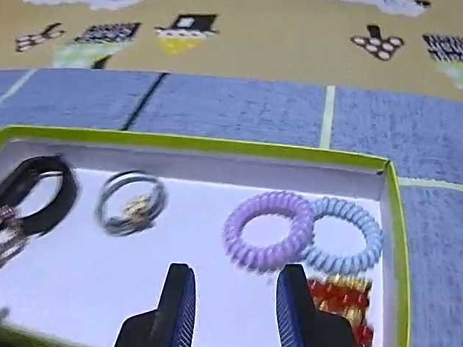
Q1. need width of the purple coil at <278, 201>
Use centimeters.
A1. 5.1

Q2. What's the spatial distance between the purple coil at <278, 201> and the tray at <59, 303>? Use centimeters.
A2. 14.0

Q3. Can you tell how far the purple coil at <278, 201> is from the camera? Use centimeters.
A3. 26.7

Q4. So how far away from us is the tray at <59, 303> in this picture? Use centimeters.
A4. 22.5

